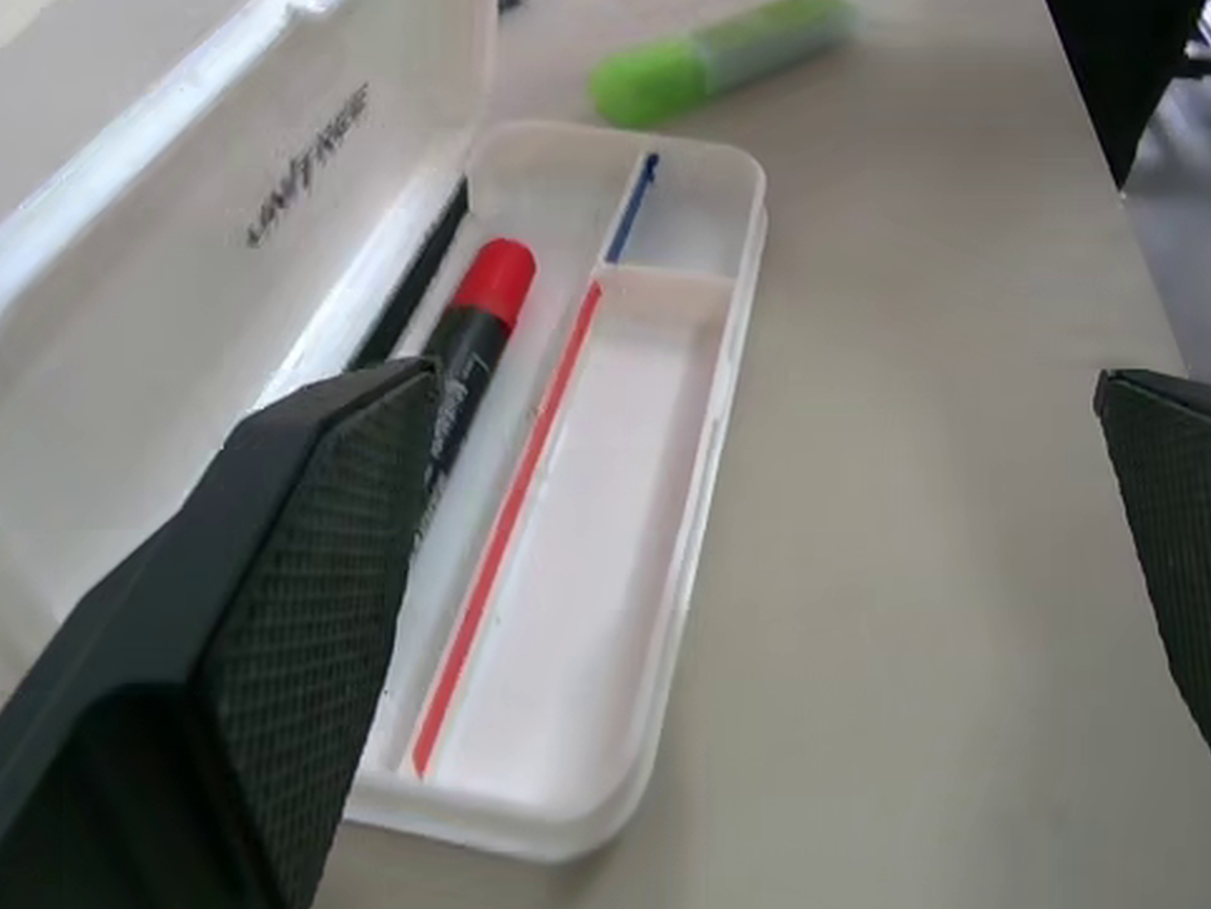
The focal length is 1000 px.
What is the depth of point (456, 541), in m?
0.207
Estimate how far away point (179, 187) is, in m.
0.153
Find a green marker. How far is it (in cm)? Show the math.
Location: (646, 84)
Endpoints: (713, 26), (734, 85)
Size in the image = √((734 - 713)² + (85 - 26)²) = 63 px
Actual size ≈ 2.2 cm
Distance = focal length · actual size / size in the image = 1000 · 2.2 / 63 = 34.9 cm
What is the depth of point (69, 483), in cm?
14.2
